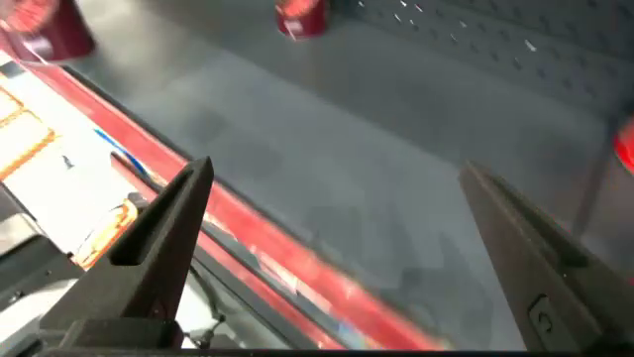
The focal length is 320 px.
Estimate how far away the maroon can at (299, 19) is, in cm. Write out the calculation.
True size ≈ 6.0 cm
Opposite edges: (276, 19), (326, 19)
Size in the image = 326 - 276 = 50 px
Distance = focal length * true size / size in the image = 320 * 6.0 / 50 = 38.4 cm
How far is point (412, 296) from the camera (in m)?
0.23
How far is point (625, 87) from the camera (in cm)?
31.2
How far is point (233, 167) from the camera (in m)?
0.30
